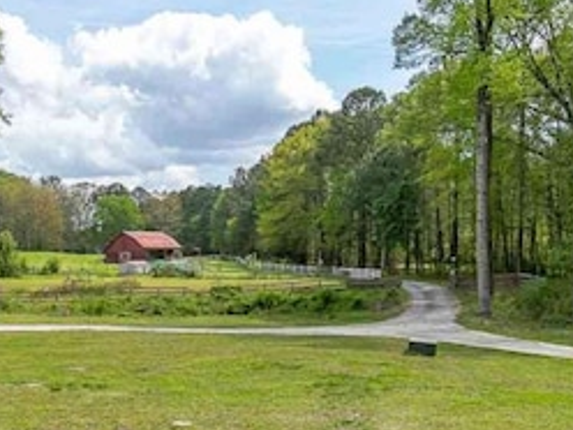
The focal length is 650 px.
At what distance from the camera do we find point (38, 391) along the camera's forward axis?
7.37 m

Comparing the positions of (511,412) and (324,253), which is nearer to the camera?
(511,412)

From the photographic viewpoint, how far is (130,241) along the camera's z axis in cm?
7359

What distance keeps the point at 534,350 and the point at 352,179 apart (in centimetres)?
3016

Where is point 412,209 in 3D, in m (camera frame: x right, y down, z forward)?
(7.41, -0.21, 45.39)

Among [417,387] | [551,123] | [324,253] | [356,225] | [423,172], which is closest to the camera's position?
[417,387]

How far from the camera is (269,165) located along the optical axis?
61641mm

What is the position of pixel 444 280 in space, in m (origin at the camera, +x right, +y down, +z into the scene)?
(9.00, 4.17, 43.37)

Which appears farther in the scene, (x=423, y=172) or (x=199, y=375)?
(x=423, y=172)

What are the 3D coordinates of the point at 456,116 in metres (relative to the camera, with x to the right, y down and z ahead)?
(4.93, -2.97, 22.74)

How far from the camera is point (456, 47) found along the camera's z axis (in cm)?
2153

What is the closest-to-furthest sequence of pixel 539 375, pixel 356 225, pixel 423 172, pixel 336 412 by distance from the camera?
pixel 336 412 → pixel 539 375 → pixel 423 172 → pixel 356 225

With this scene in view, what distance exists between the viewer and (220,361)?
1091cm

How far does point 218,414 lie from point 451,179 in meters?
30.1

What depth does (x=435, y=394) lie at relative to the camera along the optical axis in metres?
8.74

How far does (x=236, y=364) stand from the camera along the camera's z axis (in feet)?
35.1

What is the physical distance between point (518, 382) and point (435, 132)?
20.1m

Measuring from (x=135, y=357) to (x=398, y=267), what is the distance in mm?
48727

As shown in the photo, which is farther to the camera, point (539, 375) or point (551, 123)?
point (551, 123)

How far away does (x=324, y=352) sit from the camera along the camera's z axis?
1307 cm

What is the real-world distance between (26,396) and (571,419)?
19.3 ft

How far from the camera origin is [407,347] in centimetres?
1413

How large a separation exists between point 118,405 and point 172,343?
6.65 metres
